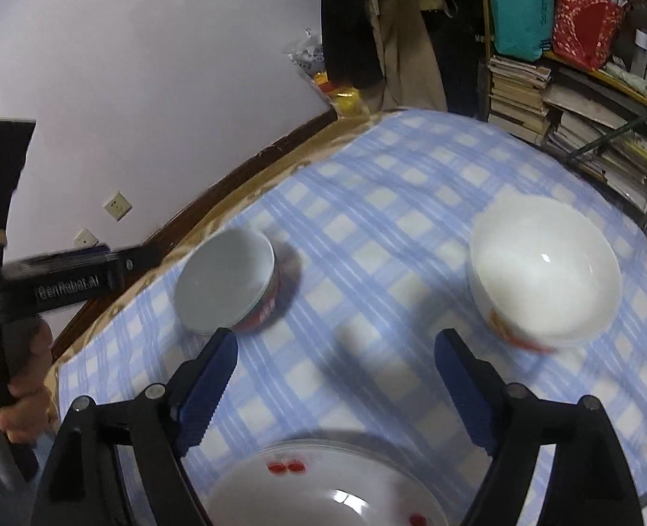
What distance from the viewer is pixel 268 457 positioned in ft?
0.568

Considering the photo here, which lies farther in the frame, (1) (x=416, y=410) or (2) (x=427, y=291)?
(2) (x=427, y=291)

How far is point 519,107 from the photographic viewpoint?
651 millimetres

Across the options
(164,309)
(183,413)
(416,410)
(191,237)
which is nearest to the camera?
(183,413)

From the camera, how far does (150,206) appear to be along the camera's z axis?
965 millimetres

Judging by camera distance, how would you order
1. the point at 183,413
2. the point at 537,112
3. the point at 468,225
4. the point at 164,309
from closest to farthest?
the point at 183,413 → the point at 468,225 → the point at 164,309 → the point at 537,112

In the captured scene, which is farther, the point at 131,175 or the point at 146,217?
the point at 146,217

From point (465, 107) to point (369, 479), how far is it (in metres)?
1.071

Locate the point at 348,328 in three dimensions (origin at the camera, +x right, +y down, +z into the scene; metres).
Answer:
(0.021, 0.054, 0.237)

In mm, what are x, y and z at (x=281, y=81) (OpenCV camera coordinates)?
(-167, -682, 934)

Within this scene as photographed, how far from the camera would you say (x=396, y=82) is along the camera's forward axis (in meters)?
0.836

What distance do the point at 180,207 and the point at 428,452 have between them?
115.3cm

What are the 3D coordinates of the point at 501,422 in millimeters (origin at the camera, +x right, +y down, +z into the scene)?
(47, 43, 58)

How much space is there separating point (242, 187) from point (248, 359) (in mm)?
376

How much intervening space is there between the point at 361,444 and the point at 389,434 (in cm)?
2.3

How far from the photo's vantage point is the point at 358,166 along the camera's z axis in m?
0.353

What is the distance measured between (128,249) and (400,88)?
39.60 inches

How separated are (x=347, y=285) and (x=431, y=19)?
91.0cm

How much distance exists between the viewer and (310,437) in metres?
0.201

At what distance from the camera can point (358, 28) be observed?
0.660 m

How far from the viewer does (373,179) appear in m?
0.327

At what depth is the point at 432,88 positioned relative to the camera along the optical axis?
782mm

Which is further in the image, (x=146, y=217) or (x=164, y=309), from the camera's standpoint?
(x=146, y=217)
